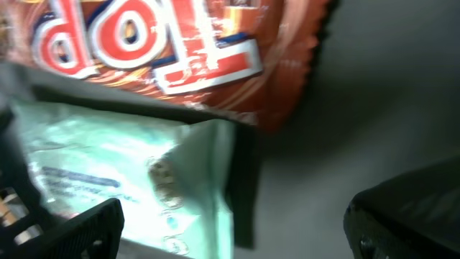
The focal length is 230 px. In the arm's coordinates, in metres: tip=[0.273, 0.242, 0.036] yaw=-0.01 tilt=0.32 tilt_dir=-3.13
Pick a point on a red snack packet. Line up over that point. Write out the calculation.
Red snack packet: at (210, 55)
Going straight down, the gripper lands at: (241, 186)
Gap right in the picture ≈ -0.006 m
Gap up in the picture ≈ 0.061 m
Picture right, in the arm's axes = (cos(yaw), sin(yaw)) = (cos(-0.01), sin(-0.01)) = (1.000, -0.010)
Picture up, in the arm's axes = (-sin(yaw), cos(yaw)) = (0.010, 1.000)
Move = gap right * picture right + gap up * picture up = -0.006 * (1.000, -0.010) + 0.061 * (0.010, 1.000) = (-0.005, 0.061) m
New position = tip + move = (0.273, 0.242) + (-0.005, 0.061) = (0.268, 0.303) m
Distance to move = sqrt((-0.005)^2 + 0.061^2) = 0.061 m
Lined up before moving (within 0.02 m)? 0.061 >= 0.02, so no
